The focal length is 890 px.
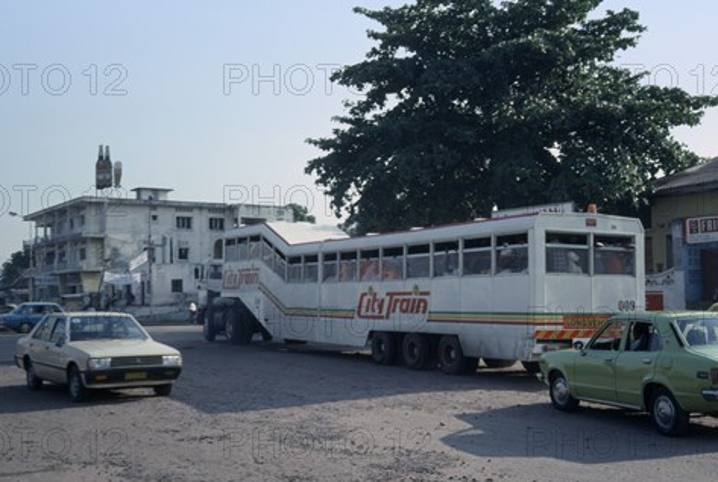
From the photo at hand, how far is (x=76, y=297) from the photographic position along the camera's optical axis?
6742 centimetres

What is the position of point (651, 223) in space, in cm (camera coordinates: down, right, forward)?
(-62, 1045, 3165)

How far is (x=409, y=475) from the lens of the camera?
30.0 ft

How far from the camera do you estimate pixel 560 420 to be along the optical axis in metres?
12.7

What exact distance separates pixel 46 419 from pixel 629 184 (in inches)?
822

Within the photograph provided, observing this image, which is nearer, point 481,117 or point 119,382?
point 119,382

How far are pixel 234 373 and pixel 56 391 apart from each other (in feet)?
13.8

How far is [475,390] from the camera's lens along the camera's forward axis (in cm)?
1675

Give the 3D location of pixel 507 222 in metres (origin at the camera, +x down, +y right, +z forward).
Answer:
(-0.40, 3.10, 18.52)

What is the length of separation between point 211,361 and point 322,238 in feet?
20.3

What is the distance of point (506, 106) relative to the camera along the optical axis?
2951cm

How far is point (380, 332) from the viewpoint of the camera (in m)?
22.5

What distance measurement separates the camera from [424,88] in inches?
1192

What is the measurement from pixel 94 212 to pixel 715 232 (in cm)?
6150

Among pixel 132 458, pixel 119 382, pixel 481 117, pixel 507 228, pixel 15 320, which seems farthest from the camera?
pixel 15 320

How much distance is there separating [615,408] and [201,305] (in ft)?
135

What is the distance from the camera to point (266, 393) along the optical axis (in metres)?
16.3

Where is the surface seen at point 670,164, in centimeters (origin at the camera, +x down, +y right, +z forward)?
(-262, 1064, 3033)

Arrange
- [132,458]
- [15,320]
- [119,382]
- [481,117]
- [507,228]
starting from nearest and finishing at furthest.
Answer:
[132,458], [119,382], [507,228], [481,117], [15,320]

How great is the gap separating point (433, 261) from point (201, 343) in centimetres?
1344

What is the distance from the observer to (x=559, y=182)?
92.6 ft

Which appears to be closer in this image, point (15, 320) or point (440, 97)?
point (440, 97)

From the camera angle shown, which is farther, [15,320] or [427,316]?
[15,320]
